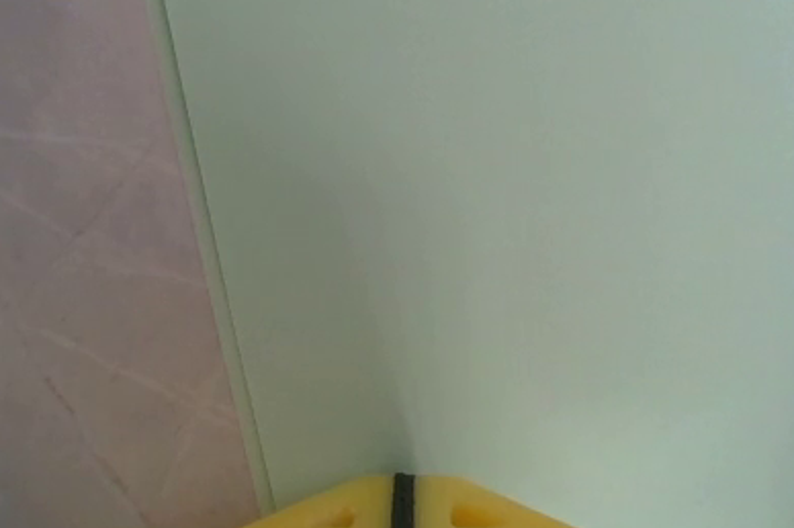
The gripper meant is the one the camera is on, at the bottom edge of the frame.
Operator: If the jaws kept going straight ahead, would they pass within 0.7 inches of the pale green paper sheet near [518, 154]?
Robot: nope
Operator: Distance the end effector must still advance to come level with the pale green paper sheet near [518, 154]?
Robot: 17 millimeters
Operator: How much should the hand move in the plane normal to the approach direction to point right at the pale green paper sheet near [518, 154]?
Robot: right by 13 millimeters, up by 39 millimeters
